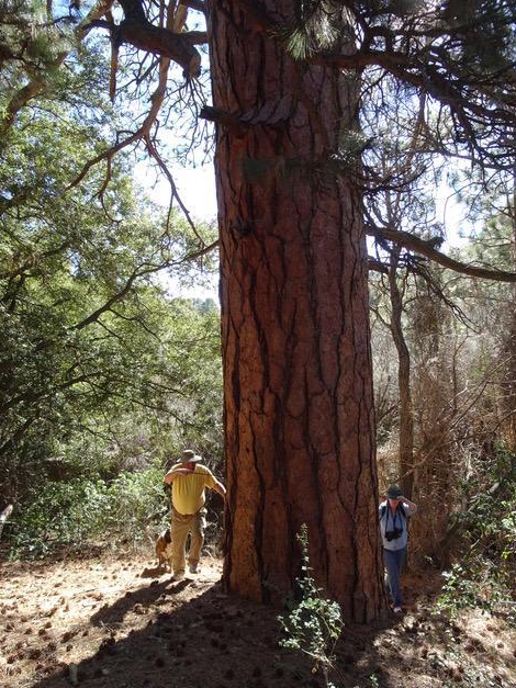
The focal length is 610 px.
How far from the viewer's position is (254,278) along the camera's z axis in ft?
15.1

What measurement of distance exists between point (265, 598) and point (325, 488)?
92 centimetres

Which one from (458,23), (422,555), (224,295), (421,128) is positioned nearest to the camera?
(458,23)

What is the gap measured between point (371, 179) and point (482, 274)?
2.11m

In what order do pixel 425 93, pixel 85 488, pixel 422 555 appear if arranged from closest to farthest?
pixel 425 93 → pixel 422 555 → pixel 85 488

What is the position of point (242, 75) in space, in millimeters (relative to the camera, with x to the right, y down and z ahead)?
(-126, -2133, 4810)

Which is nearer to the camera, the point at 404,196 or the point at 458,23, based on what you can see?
the point at 458,23

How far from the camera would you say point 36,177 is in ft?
31.1

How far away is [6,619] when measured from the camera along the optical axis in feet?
16.0

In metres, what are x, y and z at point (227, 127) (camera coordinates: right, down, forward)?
(-0.23, -1.63, 4.57)

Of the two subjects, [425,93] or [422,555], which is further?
[422,555]

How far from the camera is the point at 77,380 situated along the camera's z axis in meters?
10.8

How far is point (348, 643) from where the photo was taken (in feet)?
13.4

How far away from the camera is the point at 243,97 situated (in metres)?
4.80

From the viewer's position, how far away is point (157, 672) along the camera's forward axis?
355 centimetres

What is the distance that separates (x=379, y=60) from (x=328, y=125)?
101cm

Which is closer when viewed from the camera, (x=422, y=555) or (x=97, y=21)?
(x=97, y=21)

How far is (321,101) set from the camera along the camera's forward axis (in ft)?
15.5

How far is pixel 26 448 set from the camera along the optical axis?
37.9 ft

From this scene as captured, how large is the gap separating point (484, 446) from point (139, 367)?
6.24 m

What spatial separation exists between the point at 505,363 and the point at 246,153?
675 cm

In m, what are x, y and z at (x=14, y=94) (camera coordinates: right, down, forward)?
(-3.45, -3.54, 8.60)

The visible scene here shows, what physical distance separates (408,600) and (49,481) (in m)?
8.46
